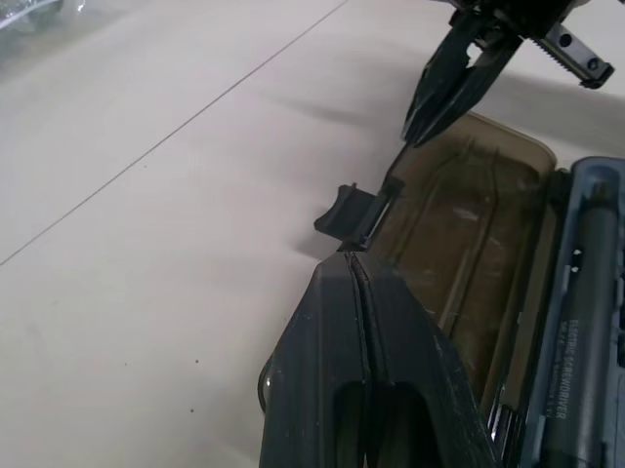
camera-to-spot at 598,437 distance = 123 mm
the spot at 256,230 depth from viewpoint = 202 mm
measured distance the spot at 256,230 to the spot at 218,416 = 91 mm
